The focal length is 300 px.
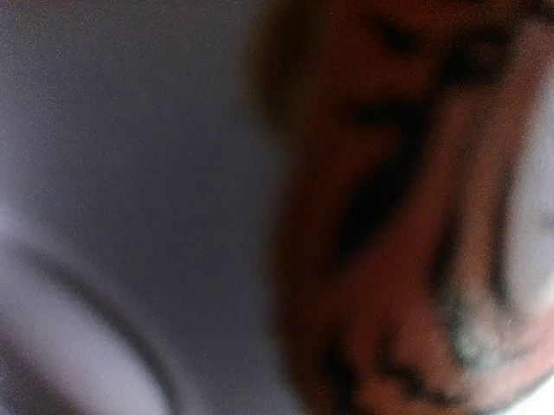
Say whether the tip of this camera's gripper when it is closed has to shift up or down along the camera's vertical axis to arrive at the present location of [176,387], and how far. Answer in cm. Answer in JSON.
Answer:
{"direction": "down", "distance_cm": 3.2}

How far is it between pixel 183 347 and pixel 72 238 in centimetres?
6.5

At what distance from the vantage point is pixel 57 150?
0.089 m

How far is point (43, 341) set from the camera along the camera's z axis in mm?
112

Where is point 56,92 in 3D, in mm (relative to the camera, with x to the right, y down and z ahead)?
(-78, -43, 84)

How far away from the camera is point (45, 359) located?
4.50 inches

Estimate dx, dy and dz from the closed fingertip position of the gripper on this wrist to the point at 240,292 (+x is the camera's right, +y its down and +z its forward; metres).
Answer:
(-0.014, -0.022, 0.017)

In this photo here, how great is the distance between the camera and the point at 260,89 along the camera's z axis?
9.1 cm

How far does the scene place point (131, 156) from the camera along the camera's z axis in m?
0.093

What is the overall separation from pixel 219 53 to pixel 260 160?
39 mm

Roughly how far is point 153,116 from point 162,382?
0.118m

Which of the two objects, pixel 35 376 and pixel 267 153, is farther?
pixel 35 376

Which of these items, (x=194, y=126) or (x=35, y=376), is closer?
(x=194, y=126)

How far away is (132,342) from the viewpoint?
0.372 feet

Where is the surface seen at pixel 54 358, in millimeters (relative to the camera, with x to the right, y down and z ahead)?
(-115, 80, 115)

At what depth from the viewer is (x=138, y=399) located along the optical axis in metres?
0.120

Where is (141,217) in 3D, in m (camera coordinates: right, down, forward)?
(-0.047, 0.003, 0.101)

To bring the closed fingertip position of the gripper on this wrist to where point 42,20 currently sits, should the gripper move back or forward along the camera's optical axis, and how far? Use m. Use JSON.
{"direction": "back", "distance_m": 0.018}

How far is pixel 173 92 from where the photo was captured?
8.9cm

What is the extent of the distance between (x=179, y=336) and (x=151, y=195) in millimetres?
61

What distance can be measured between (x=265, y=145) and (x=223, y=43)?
0.037 m

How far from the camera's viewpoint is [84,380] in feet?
0.389

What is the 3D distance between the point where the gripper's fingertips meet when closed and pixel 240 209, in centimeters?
5.6

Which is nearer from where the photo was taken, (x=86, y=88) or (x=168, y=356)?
(x=86, y=88)

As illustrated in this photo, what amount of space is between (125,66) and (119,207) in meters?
0.050
